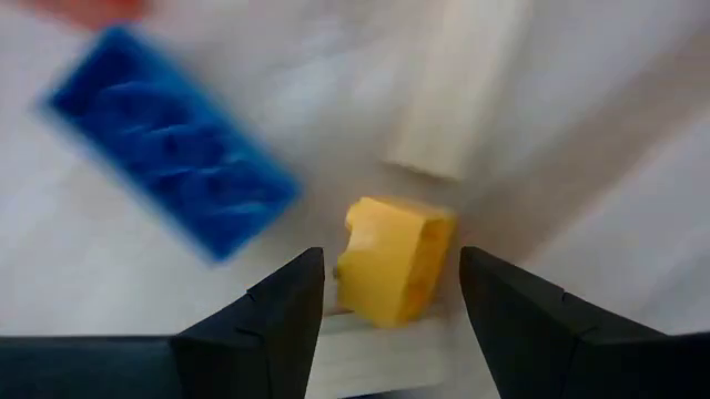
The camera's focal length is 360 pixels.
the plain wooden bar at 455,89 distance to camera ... 0.109 m
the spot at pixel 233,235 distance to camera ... 0.105 m
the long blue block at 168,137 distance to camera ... 0.099 m
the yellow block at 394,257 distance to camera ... 0.096 m
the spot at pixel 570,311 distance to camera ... 0.065 m
